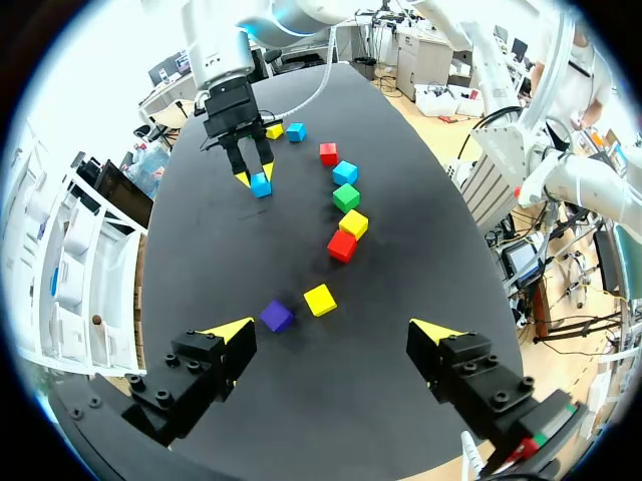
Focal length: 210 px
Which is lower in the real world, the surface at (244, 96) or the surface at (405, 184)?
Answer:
surface at (405, 184)
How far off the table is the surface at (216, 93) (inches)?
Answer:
7.7
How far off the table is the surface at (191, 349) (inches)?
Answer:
8.8
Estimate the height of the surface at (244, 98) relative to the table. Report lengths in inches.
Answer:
6.8
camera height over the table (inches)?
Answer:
11.4
